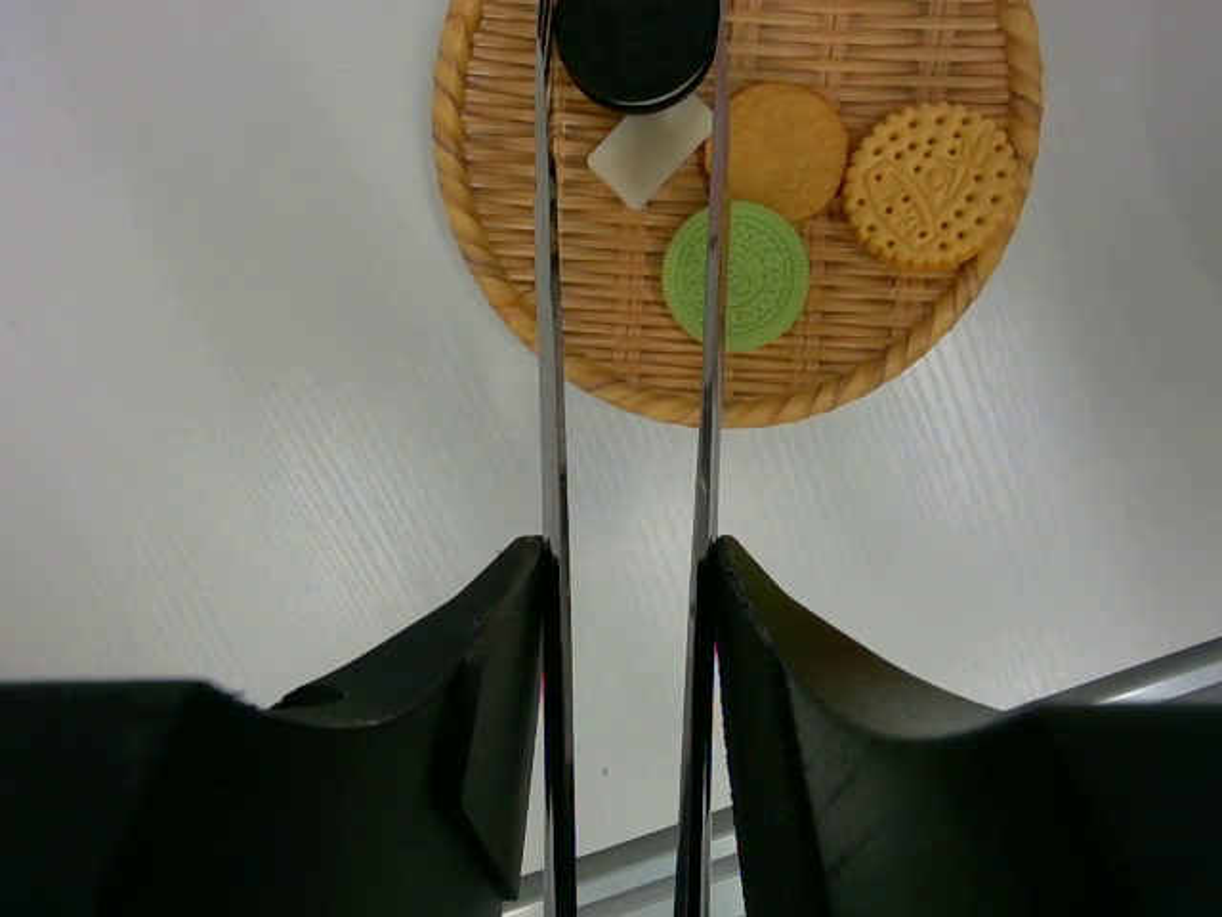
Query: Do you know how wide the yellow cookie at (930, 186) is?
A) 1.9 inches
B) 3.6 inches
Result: A) 1.9 inches
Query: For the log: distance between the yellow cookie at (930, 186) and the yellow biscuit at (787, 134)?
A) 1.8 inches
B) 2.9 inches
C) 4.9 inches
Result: A) 1.8 inches
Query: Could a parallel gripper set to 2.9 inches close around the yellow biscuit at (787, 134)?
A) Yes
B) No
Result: A) Yes
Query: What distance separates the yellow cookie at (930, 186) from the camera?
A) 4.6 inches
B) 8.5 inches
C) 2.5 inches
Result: B) 8.5 inches
